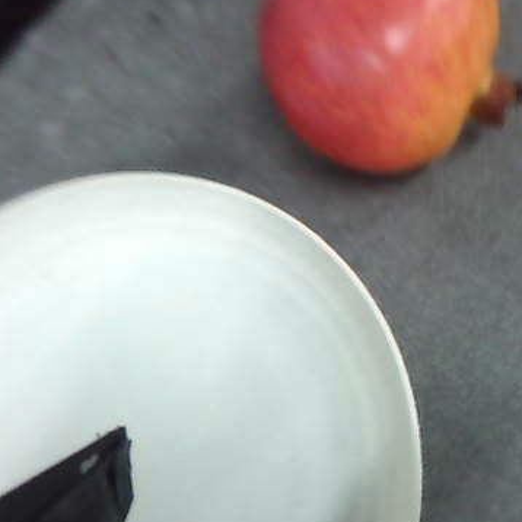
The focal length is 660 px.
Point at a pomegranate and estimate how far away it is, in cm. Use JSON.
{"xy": [382, 25], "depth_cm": 19.2}
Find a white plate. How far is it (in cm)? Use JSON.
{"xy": [168, 308], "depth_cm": 24.6}
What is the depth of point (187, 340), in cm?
24.2
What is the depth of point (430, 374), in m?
0.232
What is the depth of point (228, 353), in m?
0.238
